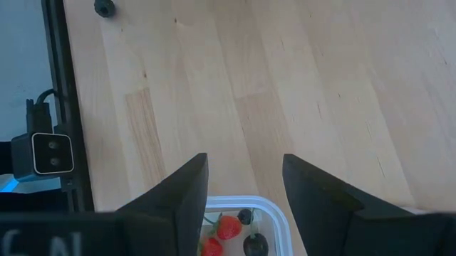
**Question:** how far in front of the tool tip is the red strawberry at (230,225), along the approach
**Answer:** 8.5 cm

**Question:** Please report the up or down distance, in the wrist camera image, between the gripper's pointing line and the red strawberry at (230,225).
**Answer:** 11.5 cm down

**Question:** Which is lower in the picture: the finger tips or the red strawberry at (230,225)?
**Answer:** the red strawberry at (230,225)

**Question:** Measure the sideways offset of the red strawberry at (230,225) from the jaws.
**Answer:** 0.9 cm left

